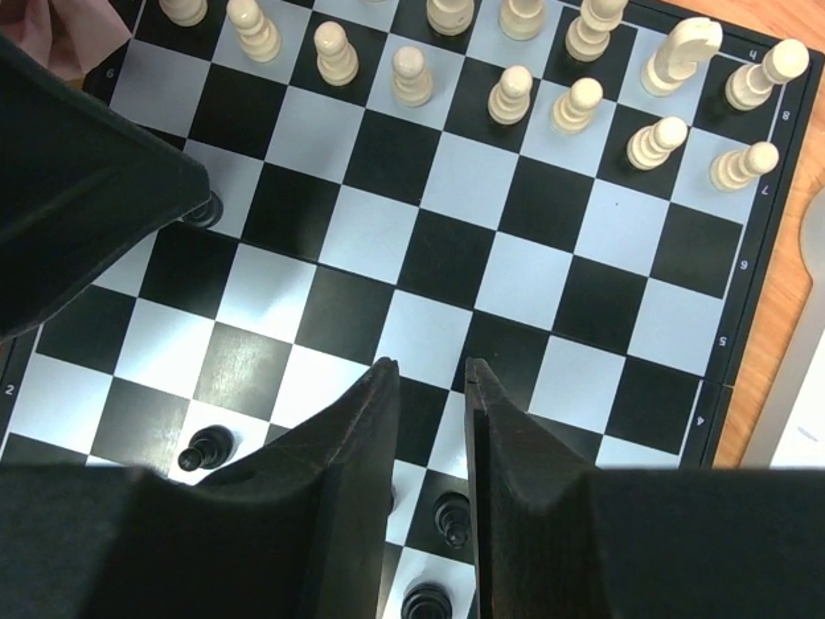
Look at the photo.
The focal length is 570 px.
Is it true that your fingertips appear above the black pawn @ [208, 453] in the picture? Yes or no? yes
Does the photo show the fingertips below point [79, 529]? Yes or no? no
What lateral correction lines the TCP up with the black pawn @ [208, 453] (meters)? 0.086 m to the left
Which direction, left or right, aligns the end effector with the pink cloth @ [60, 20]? left
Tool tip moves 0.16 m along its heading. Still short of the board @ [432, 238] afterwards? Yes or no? no
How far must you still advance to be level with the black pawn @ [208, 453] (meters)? ~0.011 m
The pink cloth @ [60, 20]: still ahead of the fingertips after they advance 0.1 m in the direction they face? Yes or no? yes
